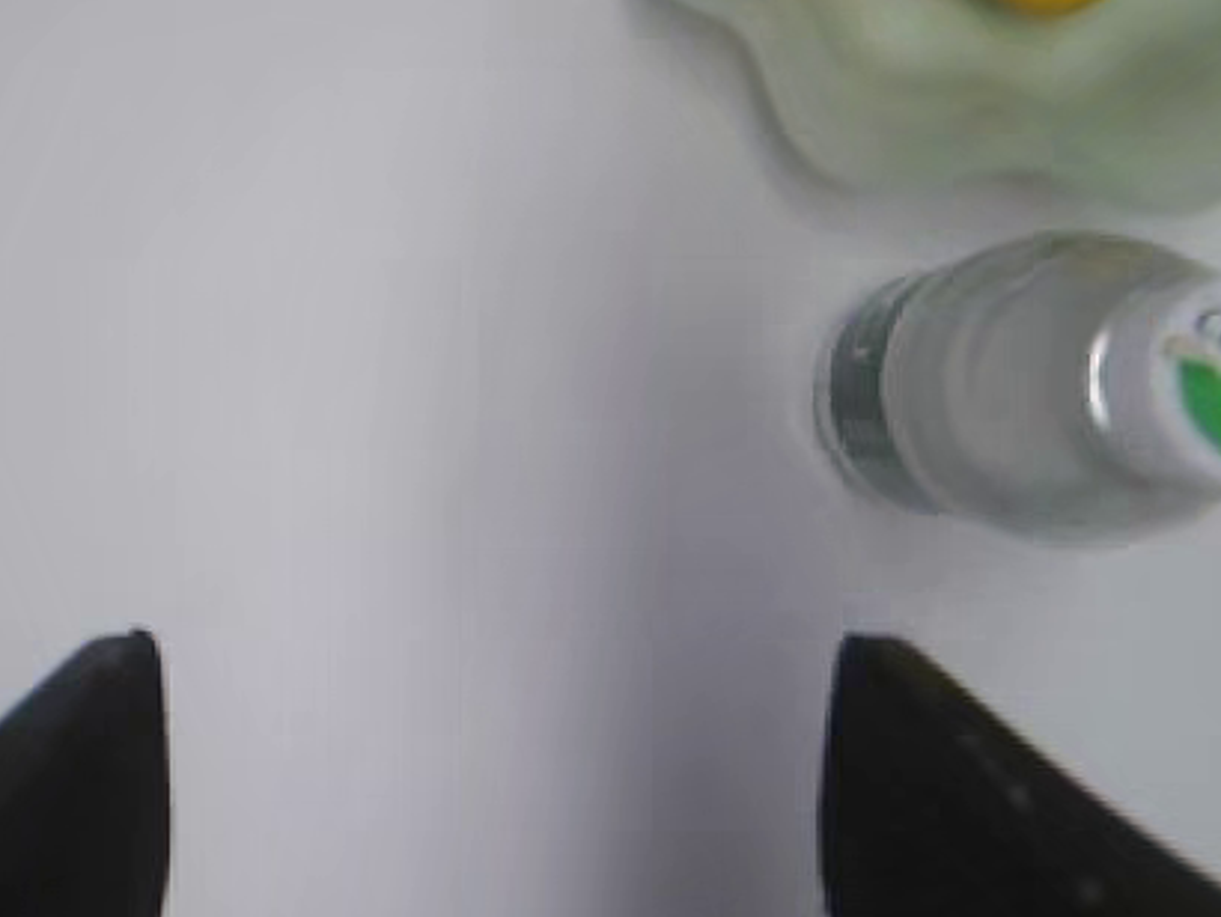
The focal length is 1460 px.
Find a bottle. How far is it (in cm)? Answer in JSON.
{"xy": [1058, 385], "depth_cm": 22.3}
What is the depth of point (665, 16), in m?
0.375
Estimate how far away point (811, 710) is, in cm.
36.2
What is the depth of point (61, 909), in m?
0.093
